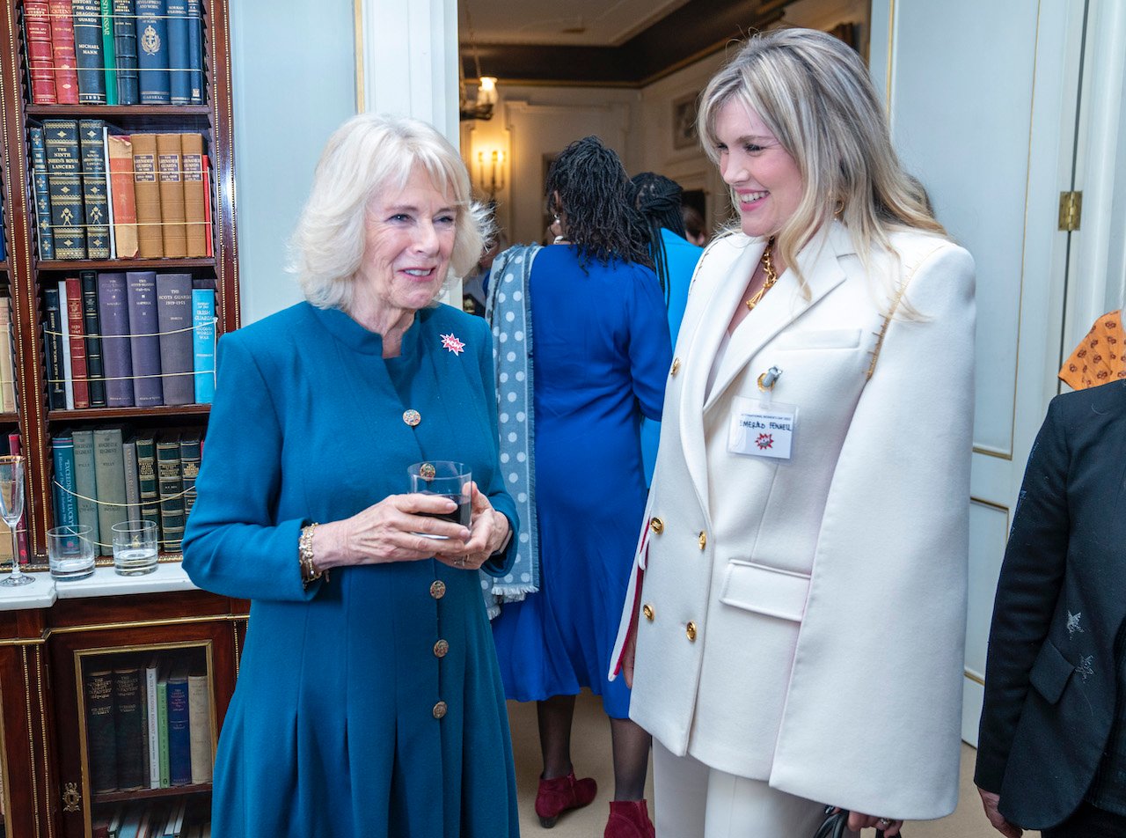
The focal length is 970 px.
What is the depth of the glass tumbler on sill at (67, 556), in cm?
230.1
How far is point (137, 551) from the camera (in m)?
2.330
